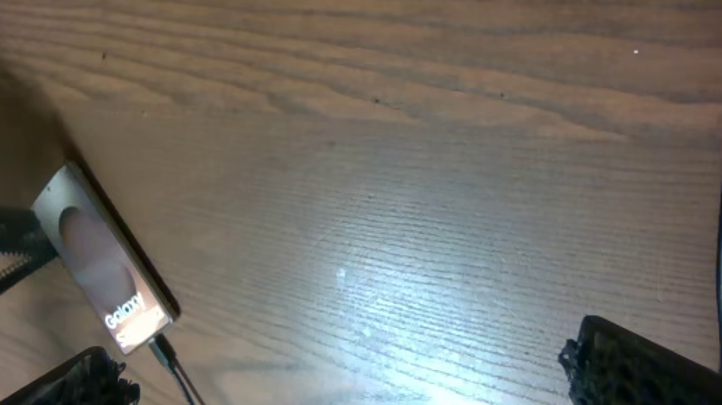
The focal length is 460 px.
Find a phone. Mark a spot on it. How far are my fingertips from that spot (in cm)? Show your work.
Where the fingertips would meet: pixel (327, 370), depth ≈ 9.5 cm
Phone: pixel (131, 303), depth ≈ 38.1 cm
Ahead = object depth - fingertip depth = 38.1 - 9.5 = 28.6 cm
Right of the fingertips ≈ -16.5 cm
Down from the fingertips ≈ 4.9 cm
Total distance = √(ahead² + right² + down²) = √(28.6² + (-16.5)² + 4.9²) = 33.4 cm
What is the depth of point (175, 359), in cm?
38.4
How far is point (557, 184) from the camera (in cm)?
25.1
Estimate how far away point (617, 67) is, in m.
0.230
